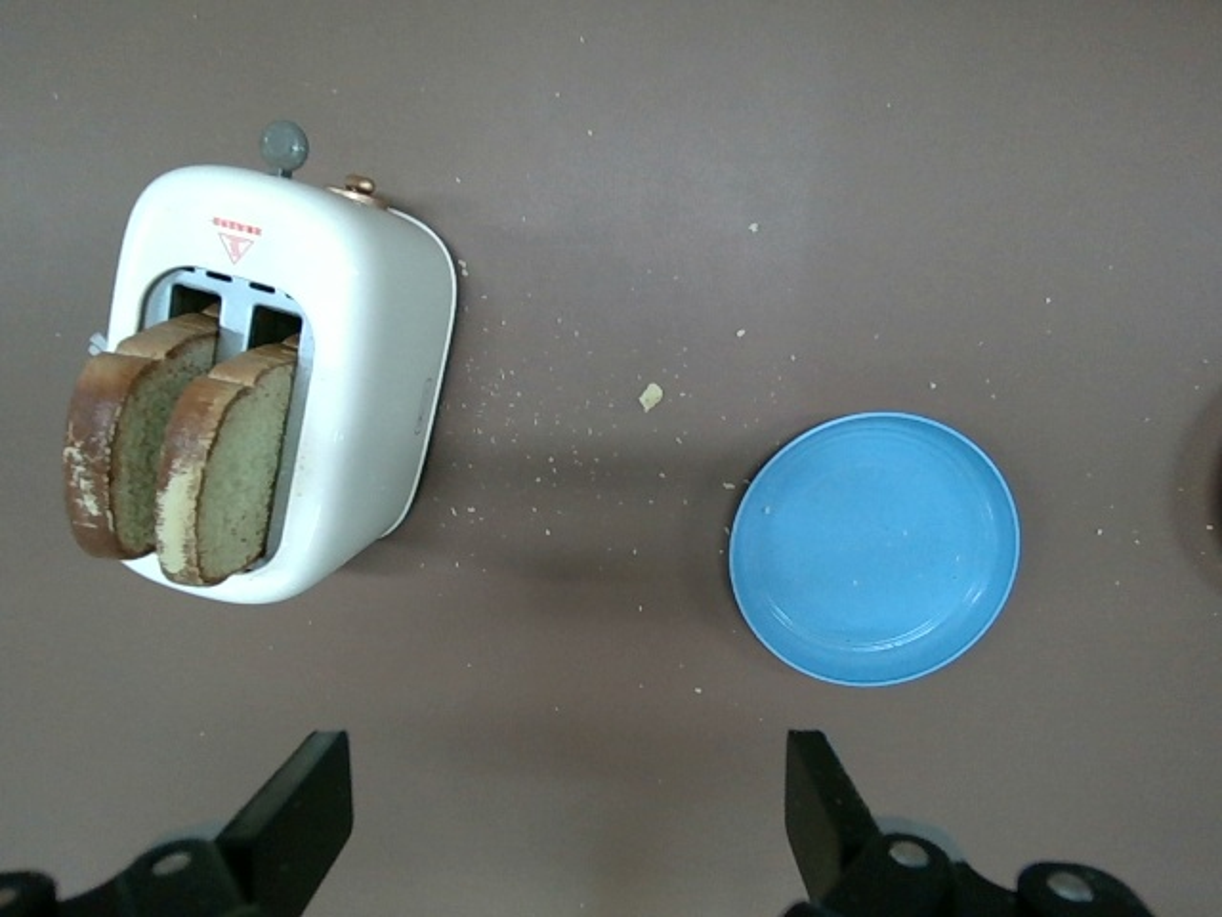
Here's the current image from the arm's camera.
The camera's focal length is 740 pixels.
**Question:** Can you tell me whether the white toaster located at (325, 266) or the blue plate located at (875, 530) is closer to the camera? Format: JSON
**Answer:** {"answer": "white toaster"}

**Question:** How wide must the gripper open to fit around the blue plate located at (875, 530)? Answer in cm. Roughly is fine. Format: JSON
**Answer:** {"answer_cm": 20}

